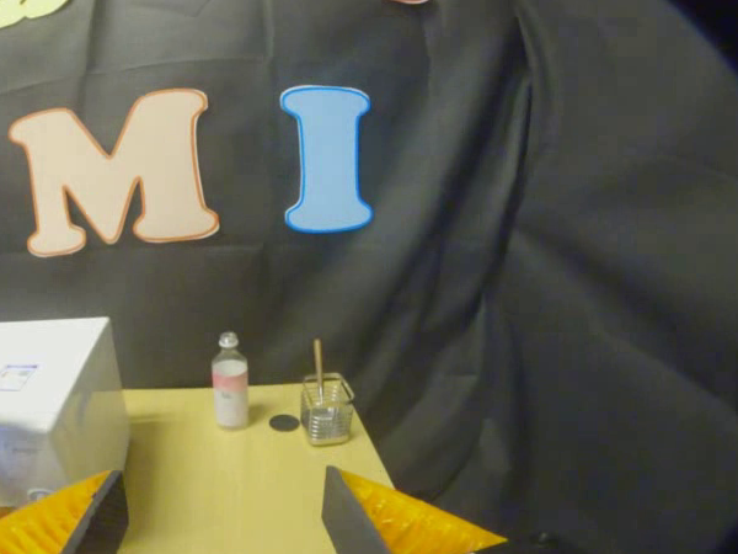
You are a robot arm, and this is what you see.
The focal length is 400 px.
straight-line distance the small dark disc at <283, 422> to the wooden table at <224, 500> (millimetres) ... 218
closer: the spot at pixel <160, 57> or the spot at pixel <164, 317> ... spot at pixel <160, 57>
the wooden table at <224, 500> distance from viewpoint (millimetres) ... 438
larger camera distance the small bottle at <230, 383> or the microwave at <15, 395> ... small bottle
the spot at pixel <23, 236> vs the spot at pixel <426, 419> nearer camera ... spot at pixel <23, 236>
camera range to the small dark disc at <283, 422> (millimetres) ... 645
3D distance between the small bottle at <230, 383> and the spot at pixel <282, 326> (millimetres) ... 177
